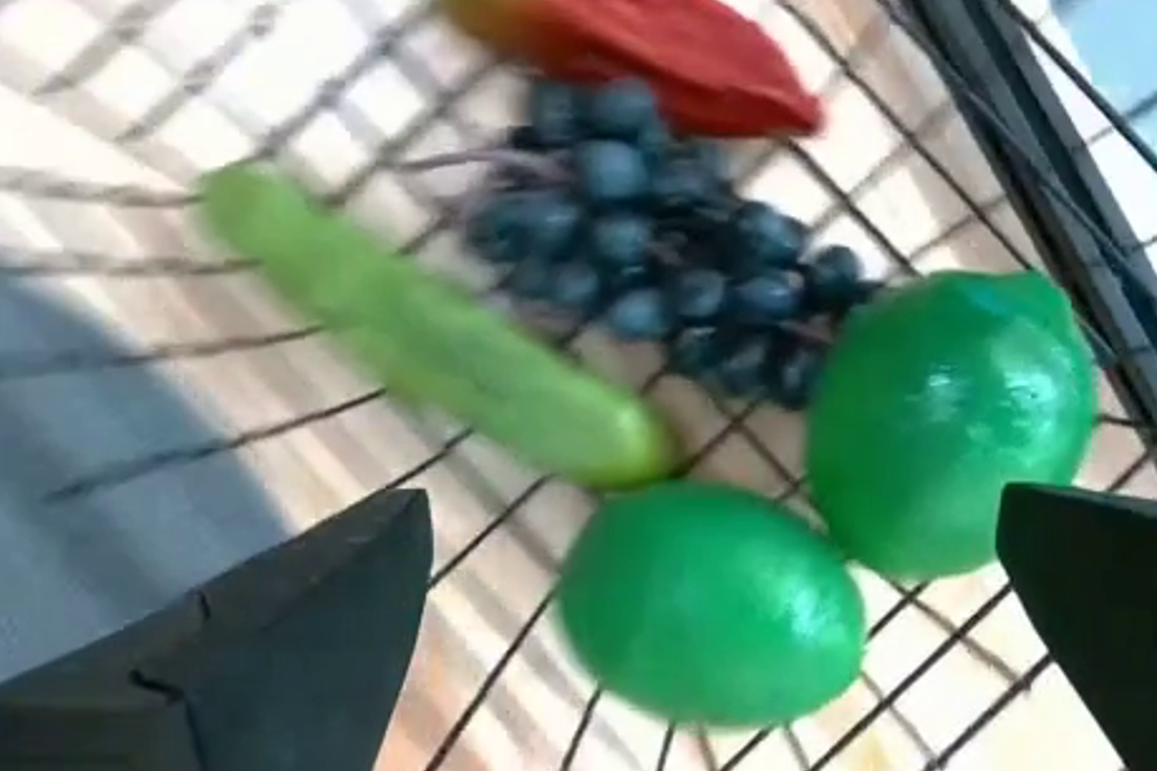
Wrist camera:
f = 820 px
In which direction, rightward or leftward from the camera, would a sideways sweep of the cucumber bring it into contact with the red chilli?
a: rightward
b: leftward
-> a: rightward
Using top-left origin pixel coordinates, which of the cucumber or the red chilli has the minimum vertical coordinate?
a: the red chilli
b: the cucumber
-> a: the red chilli
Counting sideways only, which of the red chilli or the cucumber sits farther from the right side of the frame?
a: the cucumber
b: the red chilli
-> a: the cucumber
